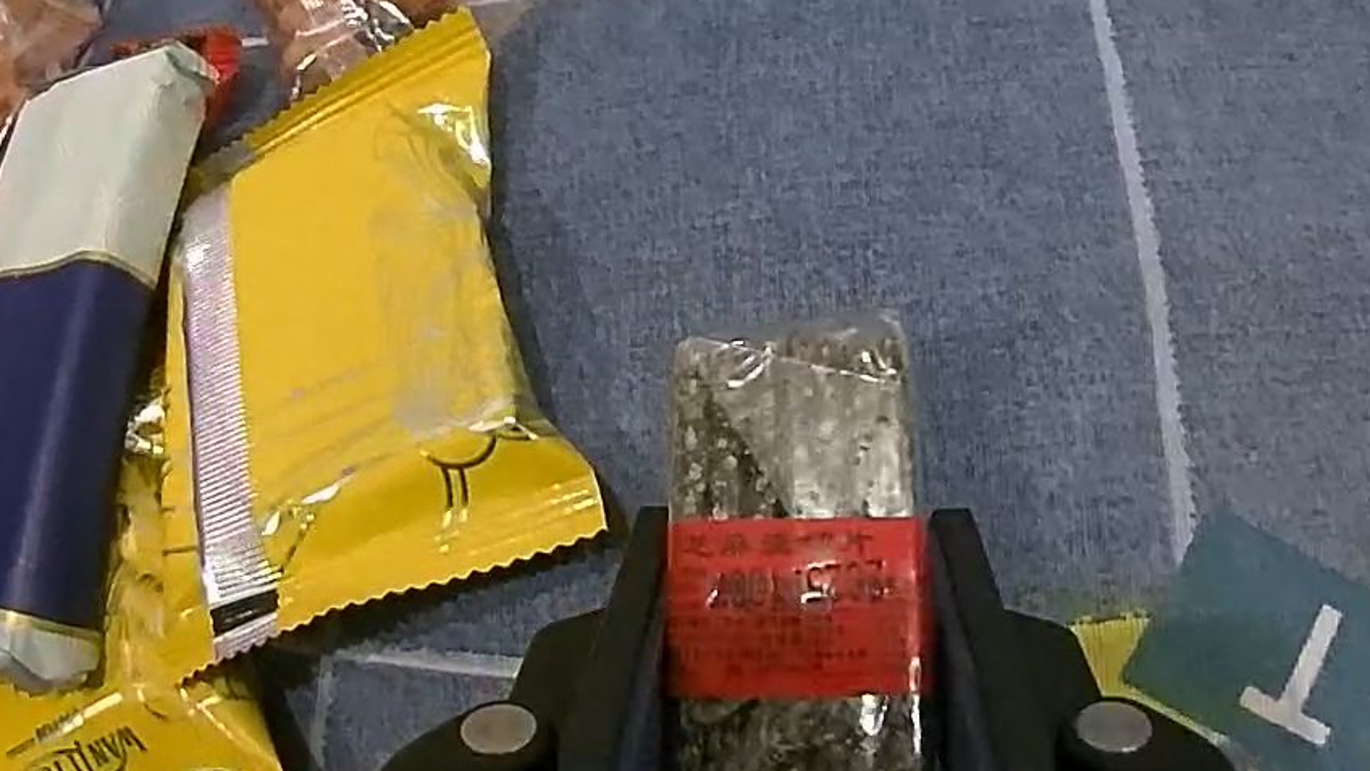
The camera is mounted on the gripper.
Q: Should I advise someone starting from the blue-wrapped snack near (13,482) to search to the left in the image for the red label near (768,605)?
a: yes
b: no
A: b
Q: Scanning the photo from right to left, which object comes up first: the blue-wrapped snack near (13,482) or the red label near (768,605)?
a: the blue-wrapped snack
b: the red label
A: b
